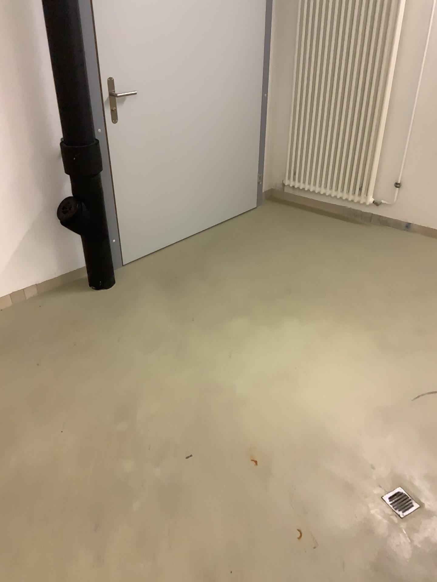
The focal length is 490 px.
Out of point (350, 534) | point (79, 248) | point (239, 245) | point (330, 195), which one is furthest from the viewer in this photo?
point (330, 195)

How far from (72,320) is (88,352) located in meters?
0.30

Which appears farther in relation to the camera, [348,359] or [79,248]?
[79,248]

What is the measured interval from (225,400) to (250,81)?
2299 mm

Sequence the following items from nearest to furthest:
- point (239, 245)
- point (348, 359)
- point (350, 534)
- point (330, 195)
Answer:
point (350, 534)
point (348, 359)
point (239, 245)
point (330, 195)

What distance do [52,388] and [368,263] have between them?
2.03m

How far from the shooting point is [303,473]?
1752mm

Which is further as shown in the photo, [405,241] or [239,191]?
[239,191]

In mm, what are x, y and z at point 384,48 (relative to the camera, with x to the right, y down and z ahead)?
(1038, -1474, 3016)

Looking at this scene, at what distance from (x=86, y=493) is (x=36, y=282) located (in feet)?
4.62

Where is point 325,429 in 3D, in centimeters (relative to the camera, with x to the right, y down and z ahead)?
(43, 58, 192)

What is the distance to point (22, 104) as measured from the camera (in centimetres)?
233

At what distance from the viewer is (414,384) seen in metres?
2.13

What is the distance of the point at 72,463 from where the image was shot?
70.0 inches

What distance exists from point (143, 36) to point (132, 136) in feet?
1.70

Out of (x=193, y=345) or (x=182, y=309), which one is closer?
(x=193, y=345)

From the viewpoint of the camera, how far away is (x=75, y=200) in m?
2.51

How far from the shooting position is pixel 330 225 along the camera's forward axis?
361 centimetres

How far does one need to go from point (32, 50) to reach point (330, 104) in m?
2.00

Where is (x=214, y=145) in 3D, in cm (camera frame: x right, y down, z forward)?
(-2, -95, 331)

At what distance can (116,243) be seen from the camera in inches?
116

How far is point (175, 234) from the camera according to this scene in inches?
131

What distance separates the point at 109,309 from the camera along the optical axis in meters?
2.64
